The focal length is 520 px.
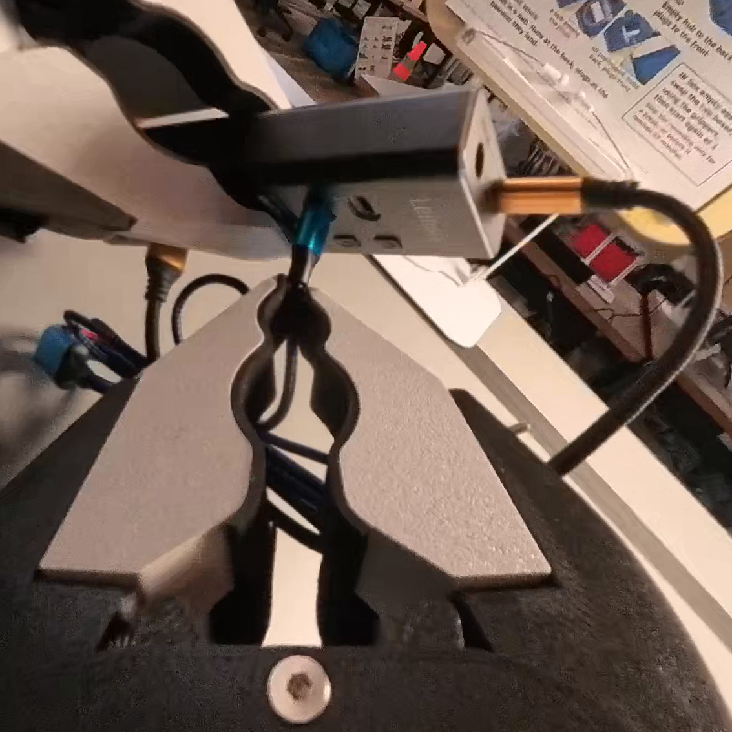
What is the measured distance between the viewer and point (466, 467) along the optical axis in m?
0.08

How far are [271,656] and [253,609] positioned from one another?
15.9 cm

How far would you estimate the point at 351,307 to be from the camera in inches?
14.82

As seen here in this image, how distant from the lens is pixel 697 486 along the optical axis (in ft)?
11.87

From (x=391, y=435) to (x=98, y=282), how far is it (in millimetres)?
206

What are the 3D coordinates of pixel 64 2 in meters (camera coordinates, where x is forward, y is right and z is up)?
(0.114, -0.075, 0.090)

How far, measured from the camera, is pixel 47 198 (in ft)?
0.33

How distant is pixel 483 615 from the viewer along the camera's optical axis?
6.6 cm

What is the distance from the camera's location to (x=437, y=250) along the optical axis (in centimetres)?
15.3

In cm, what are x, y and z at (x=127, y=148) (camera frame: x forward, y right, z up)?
(11.3, -5.7, 5.1)

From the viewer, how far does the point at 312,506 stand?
0.15 metres

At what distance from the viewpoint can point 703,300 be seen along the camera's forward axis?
0.421 ft

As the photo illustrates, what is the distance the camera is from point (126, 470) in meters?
0.07

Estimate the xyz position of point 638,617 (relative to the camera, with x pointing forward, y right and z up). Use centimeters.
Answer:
(6.9, 3.1, -2.9)
